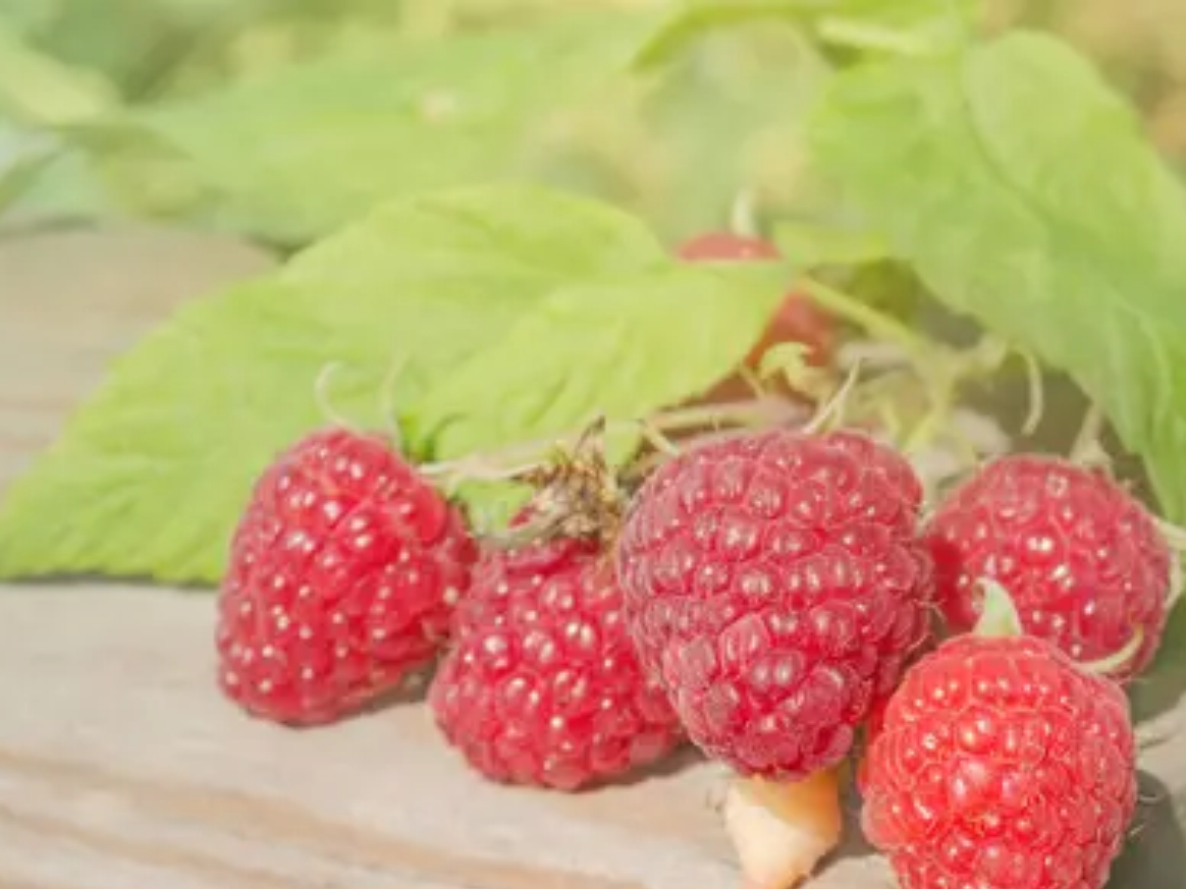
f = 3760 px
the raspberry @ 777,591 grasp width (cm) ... 2
